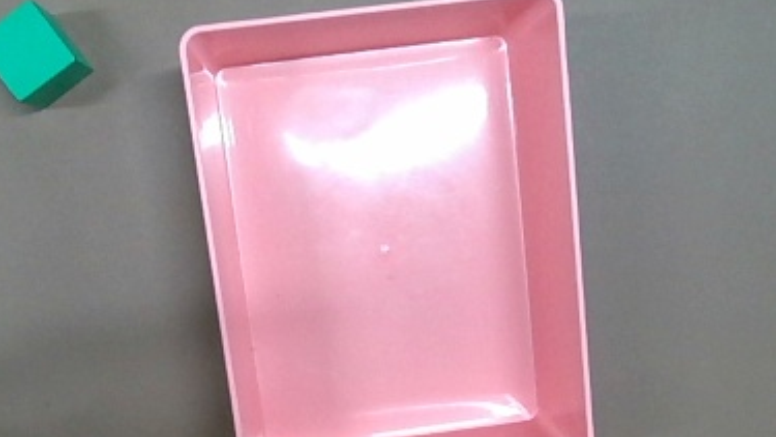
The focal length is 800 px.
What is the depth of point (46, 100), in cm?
57.2
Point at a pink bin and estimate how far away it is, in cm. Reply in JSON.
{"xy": [383, 146], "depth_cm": 60.2}
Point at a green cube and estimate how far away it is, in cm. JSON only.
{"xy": [30, 48], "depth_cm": 53.3}
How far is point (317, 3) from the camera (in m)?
0.583
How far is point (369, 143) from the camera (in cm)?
60.2
